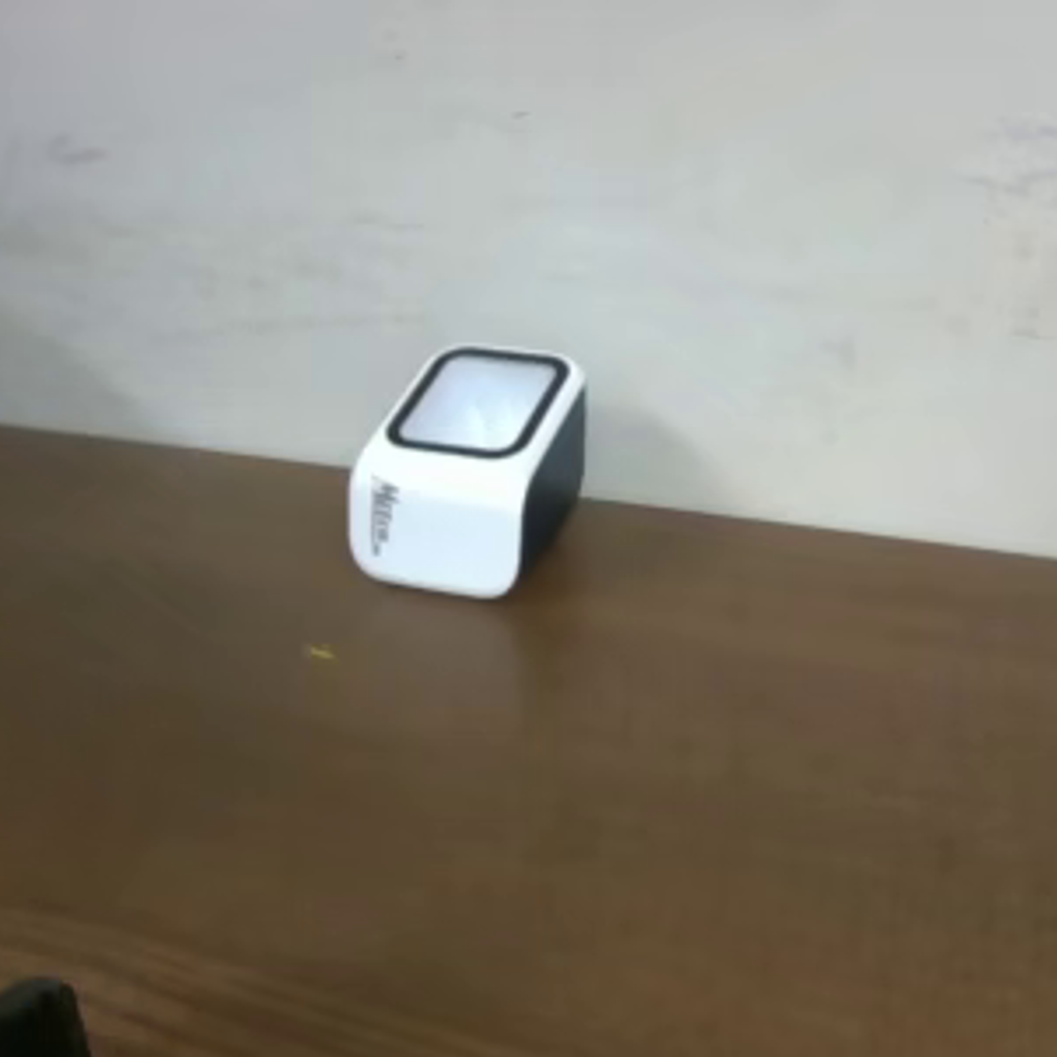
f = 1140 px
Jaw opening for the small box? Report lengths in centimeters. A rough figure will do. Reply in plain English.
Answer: The true width of the small box is 11 cm.
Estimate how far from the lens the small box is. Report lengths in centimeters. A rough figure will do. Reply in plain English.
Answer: The small box appears at a camera distance of 53 cm.
